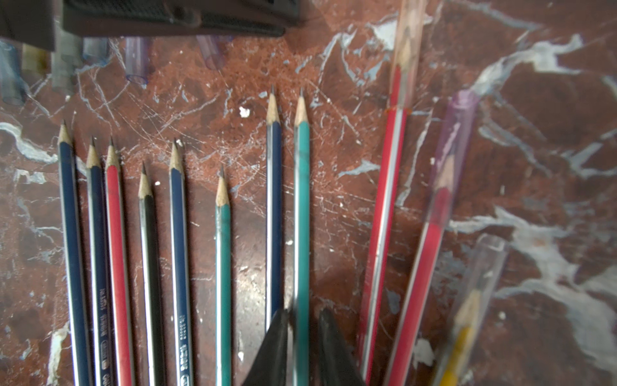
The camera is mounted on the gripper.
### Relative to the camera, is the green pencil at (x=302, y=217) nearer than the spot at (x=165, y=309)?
yes

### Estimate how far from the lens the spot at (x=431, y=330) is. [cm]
I'd say 9 cm.

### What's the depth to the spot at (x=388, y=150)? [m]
About 0.09 m from the camera.

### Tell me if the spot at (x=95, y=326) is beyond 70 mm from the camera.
yes

